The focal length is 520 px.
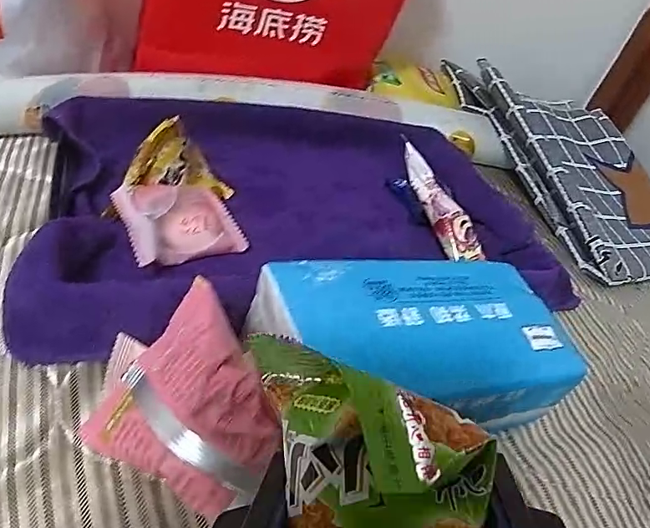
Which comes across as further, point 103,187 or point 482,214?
point 482,214

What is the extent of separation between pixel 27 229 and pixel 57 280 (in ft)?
0.33

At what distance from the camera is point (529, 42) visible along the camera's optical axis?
0.63 metres

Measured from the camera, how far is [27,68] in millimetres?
336

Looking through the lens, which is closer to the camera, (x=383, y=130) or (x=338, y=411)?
(x=338, y=411)

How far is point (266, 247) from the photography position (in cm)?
32.1

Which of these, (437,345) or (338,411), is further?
(437,345)

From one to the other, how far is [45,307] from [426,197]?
26.8 cm

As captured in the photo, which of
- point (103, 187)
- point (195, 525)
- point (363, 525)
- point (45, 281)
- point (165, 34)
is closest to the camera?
point (363, 525)

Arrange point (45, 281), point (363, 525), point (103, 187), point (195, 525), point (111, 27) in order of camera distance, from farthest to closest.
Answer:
point (111, 27) > point (103, 187) > point (45, 281) > point (195, 525) > point (363, 525)

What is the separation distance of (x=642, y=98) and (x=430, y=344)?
0.72m

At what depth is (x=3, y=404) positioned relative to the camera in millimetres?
194

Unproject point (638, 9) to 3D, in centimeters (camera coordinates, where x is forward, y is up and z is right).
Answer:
(61.6, 41.7, 46.0)

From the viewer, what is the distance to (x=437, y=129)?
0.48 metres

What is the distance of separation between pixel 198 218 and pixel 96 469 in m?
0.15

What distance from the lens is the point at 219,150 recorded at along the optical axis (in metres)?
0.39

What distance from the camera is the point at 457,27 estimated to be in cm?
59.5

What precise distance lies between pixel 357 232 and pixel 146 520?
241 millimetres

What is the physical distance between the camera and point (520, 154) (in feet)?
1.68

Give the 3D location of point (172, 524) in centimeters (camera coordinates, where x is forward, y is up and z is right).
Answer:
(18.0, -10.1, -6.4)

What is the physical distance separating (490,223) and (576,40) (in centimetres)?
45.7

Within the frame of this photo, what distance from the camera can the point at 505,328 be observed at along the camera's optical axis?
0.778 feet

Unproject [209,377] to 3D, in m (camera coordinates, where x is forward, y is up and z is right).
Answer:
(0.172, -0.038, -0.041)
